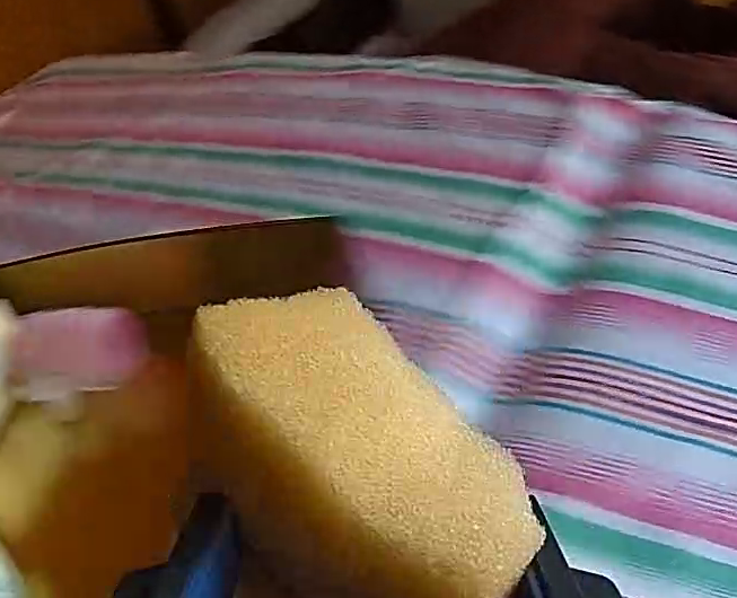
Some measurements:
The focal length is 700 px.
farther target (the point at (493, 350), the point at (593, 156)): point at (593, 156)
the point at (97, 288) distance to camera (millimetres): 373
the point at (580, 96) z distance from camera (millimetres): 436
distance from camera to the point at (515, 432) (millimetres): 273
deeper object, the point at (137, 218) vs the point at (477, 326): point at (137, 218)
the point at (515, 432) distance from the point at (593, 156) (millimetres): 201
